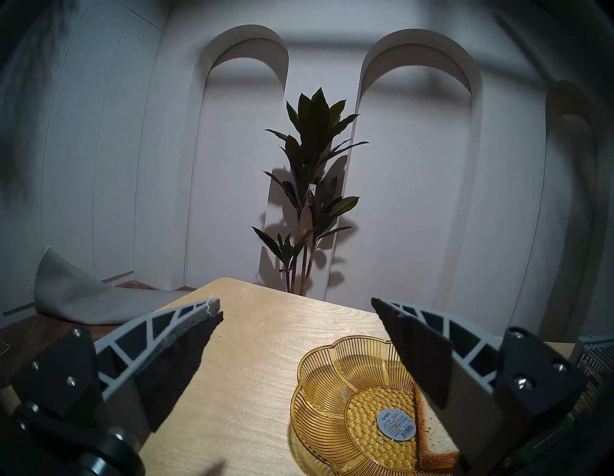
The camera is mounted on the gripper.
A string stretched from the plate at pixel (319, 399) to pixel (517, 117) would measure 1.89m.
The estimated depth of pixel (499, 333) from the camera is 1.34m.
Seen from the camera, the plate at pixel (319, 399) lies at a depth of 0.22m.
